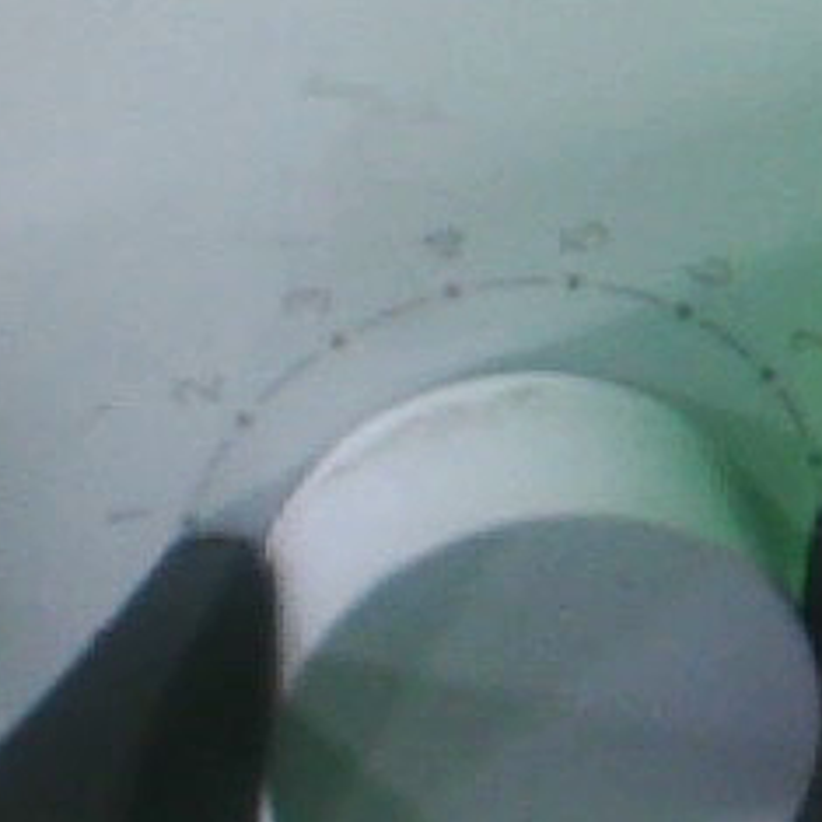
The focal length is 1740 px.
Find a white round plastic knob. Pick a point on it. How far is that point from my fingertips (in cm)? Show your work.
Where the fingertips would meet: pixel (507, 660), depth ~ 12.0 cm
White round plastic knob: pixel (540, 638), depth ~ 10.6 cm
Ahead = object depth - fingertip depth = 10.6 - 12.0 = -1.4 cm
Right of the fingertips ~ 0.2 cm
Down from the fingertips ~ -0.5 cm
Distance = sqrt(ahead**2 + right**2 + down**2) = sqrt((-1.4)**2 + 0.2**2 + (-0.5)**2) = 1.5 cm
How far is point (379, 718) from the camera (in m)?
0.106
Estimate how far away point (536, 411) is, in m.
0.112
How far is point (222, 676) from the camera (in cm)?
9.6
